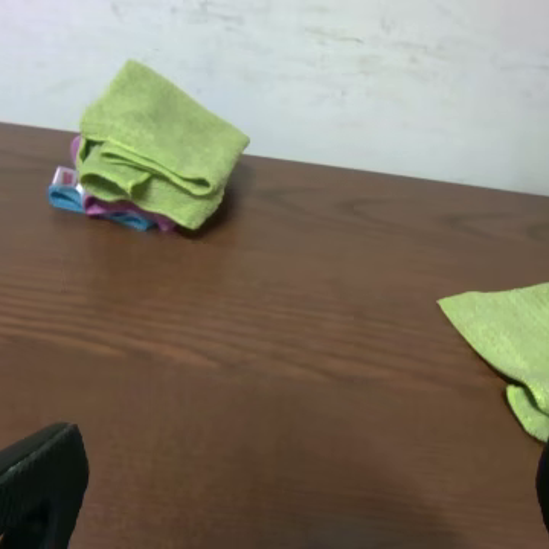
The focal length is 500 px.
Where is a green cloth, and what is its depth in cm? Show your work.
Location: (160, 151)
Endpoints: (84, 113), (224, 183)
Size in the image = sqrt((224 - 84)**2 + (183 - 113)**2) = 157 px
True size ~ 13.0 cm
Depth = focal length * true size / size in the image = 500 * 13.0 / 157 = 41.4 cm
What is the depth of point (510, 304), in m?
0.42
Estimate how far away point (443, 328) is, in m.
0.39
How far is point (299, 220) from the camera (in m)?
0.49
